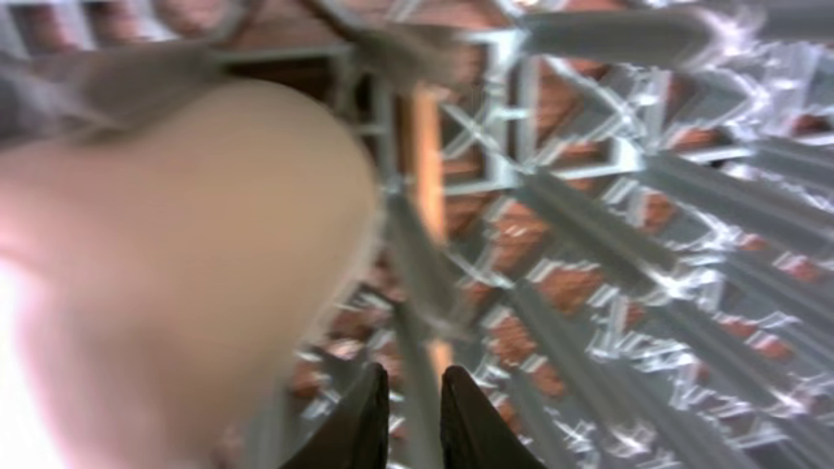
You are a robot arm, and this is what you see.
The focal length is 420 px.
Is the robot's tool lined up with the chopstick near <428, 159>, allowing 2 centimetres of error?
No
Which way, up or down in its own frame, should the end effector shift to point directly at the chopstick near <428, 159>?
Up
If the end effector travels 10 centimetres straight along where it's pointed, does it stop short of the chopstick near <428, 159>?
No
